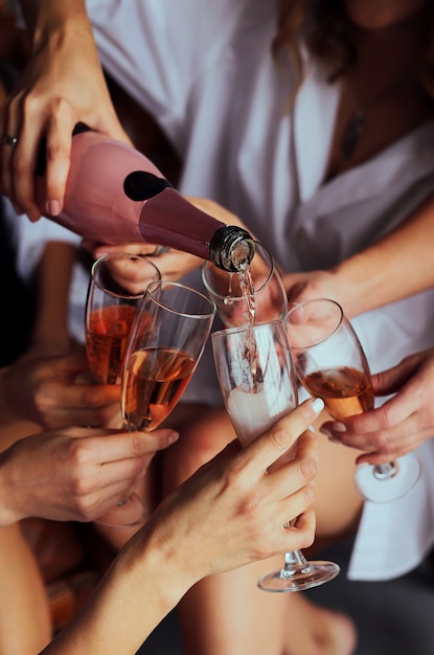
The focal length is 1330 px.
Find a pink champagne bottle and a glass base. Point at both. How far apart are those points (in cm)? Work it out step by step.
Pink champagne bottle: pixel (137, 205), depth ≈ 98.5 cm
Glass base: pixel (299, 578), depth ≈ 92.4 cm
Difference in the image plane ≈ 28.9 cm
Depth difference = 98.5 − 92.4 = 6.1 cm
Distance = √(difference in the image plane² + depth difference²) = √(28.9² + 6.1²) = 29.5 cm
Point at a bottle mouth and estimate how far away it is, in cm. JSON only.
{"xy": [232, 248], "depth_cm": 87.4}
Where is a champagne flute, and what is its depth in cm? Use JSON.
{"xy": [112, 338], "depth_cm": 99.9}
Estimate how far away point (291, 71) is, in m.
1.310
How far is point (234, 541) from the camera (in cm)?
82.3
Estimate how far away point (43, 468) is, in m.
0.915
